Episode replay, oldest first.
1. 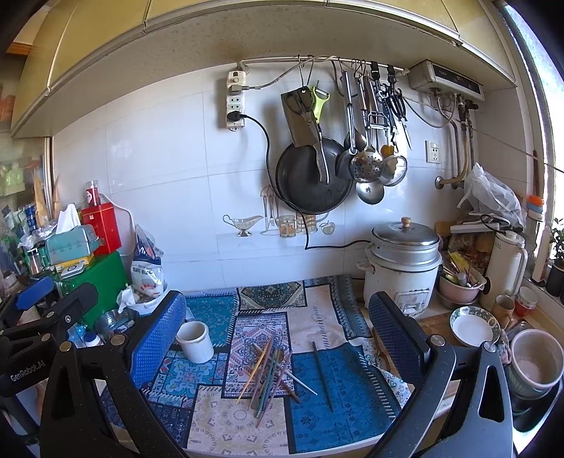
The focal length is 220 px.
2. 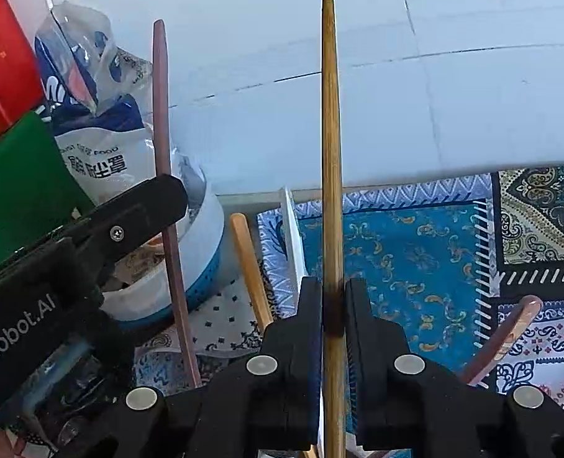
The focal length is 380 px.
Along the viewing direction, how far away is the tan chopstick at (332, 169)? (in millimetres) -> Its depth is about 125 mm.
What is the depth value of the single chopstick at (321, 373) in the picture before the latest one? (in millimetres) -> About 449 mm.
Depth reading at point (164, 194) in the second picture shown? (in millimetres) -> 139 mm.
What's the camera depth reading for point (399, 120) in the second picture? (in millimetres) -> Close to 305 mm.
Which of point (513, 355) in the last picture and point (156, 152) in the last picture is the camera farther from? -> Probably point (513, 355) in the last picture.
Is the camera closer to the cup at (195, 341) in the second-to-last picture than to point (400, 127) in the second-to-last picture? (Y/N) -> Y
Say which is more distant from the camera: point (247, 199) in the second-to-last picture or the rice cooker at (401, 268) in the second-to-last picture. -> Point (247, 199) in the second-to-last picture lies farther out.
